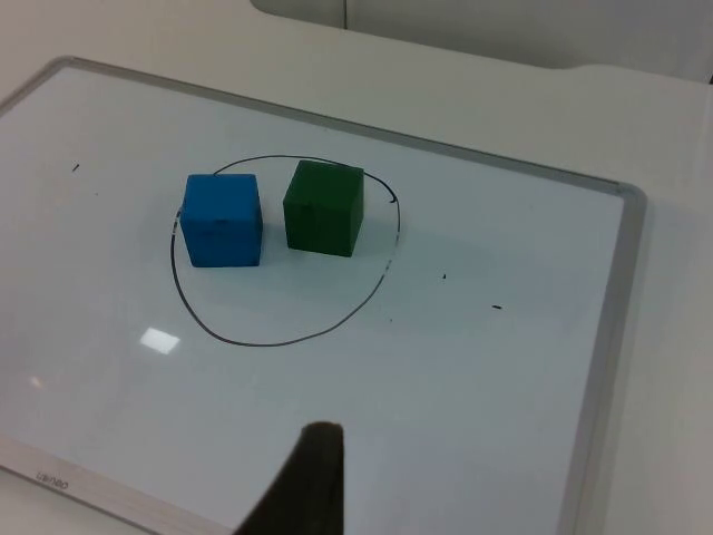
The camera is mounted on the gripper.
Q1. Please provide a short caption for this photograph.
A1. Two coloured cubes rest on a whiteboard marked with a hand-drawn loop.

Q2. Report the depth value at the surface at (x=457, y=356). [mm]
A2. The surface at (x=457, y=356) lies at roughly 449 millimetres from the camera.

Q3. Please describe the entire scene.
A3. A whiteboard with a grey frame lies on a pale surface, and a rough loop has been drawn on it in a dark line. A blue cube and a green cube stand next to each other at the loop, with the blue one overlapping the line on the left. A few small dark marks and a bright reflection are visible on the board, and a blurred dark object extends into view from the bottom edge.

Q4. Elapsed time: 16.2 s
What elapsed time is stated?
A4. 16.2 s

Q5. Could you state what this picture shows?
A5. The picture shows a blue cube and a green cube on a grey-framed whiteboard, with a dark loop drawn on its surface.

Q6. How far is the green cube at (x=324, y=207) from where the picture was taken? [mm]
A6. Looking through the camera, the green cube at (x=324, y=207) is about 473 millimetres away.

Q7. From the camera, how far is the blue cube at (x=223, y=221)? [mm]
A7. The distance between the lens and the blue cube at (x=223, y=221) is 464 millimetres.

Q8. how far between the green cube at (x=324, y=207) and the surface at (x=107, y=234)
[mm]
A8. The segment joining the green cube at (x=324, y=207) and the surface at (x=107, y=234) has a length of 182 millimetres.

